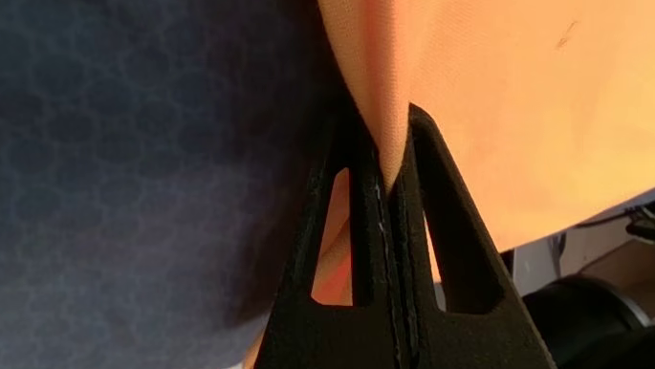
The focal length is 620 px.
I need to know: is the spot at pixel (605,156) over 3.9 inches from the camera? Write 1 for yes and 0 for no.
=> 1
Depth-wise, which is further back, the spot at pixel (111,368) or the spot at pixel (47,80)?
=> spot at pixel (111,368)
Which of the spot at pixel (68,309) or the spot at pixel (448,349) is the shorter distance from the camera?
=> spot at pixel (448,349)
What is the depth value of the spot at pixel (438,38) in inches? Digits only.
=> 4.8
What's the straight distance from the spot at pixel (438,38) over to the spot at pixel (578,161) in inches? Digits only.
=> 2.8
